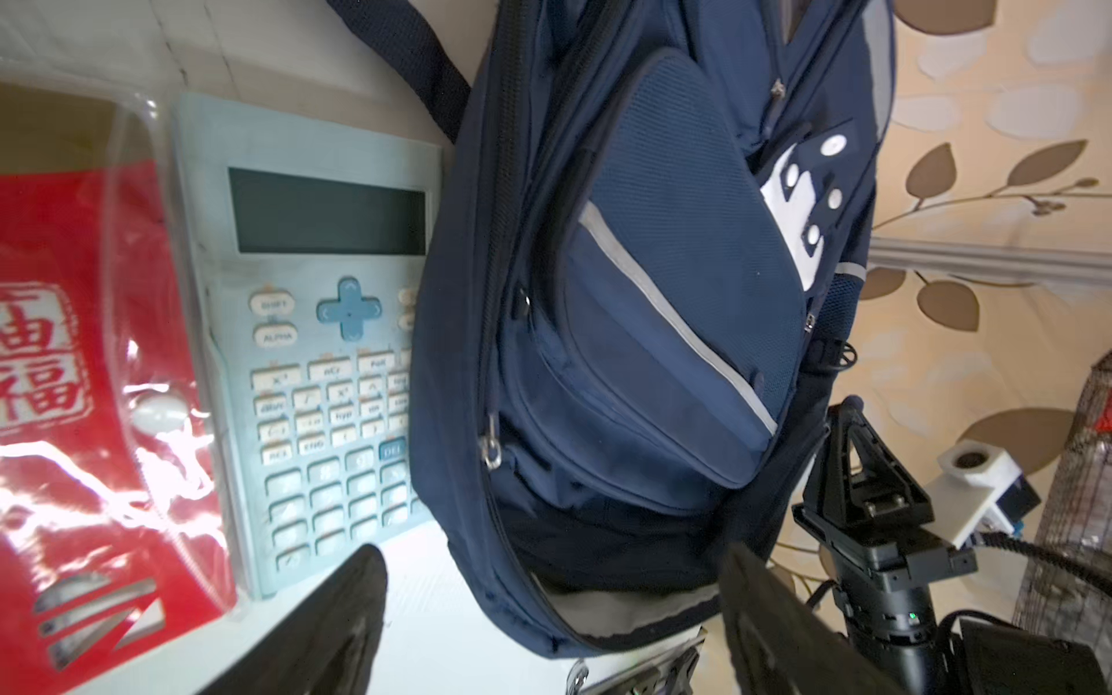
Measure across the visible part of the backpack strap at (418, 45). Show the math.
True size ≈ 2.1 cm
Endpoints: (393, 68), (434, 32)
Apparent size = √((434 - 393)² + (68 - 32)²) = 55 px
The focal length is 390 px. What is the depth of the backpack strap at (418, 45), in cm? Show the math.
Distance = focal length · true size / apparent size = 390 · 2.1 / 55 = 14.9 cm
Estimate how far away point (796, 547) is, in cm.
66.1
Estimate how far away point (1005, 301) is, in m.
0.614
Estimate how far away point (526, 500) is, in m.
0.205
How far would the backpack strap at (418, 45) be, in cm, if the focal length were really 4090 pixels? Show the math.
Distance = focal length · true size / apparent size = 4090 · 2.1 / 55 = 156.2 cm
